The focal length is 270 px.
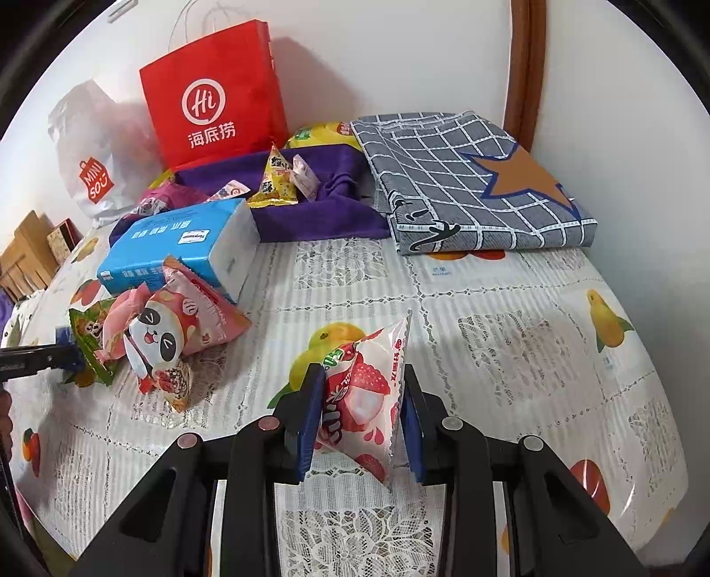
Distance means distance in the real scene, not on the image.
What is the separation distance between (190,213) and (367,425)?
8.85 inches

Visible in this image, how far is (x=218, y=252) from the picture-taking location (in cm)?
17.9

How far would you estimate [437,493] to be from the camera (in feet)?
0.369

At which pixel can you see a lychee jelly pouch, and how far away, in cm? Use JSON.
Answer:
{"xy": [364, 395], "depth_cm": 9.8}

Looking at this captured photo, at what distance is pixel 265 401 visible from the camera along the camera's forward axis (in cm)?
15.0

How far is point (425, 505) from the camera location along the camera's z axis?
0.109 metres

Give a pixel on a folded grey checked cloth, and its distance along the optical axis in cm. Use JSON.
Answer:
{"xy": [471, 178], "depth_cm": 30.4}

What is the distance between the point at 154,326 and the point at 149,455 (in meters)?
0.091

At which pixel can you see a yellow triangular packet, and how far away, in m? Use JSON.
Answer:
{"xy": [273, 182], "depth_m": 0.288}

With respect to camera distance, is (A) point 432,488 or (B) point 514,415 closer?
(A) point 432,488

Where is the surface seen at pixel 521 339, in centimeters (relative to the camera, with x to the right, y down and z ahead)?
(11.6, 2.7, 17.1)

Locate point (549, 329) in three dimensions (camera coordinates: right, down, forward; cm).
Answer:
(14.6, 2.1, 17.4)

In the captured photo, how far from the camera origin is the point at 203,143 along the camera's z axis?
1.149 feet

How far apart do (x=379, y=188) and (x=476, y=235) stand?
0.404ft

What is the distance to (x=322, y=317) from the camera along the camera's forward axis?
196 millimetres

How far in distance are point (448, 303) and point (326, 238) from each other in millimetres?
132

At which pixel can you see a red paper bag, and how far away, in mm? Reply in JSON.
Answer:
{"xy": [213, 93], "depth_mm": 286}

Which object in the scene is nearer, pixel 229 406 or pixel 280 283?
pixel 229 406

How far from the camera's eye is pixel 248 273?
231 mm

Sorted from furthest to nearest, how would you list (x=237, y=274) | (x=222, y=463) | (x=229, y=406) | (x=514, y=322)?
1. (x=237, y=274)
2. (x=514, y=322)
3. (x=229, y=406)
4. (x=222, y=463)

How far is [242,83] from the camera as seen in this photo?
28.2cm

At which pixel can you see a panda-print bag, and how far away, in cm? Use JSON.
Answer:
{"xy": [164, 337], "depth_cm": 12.4}
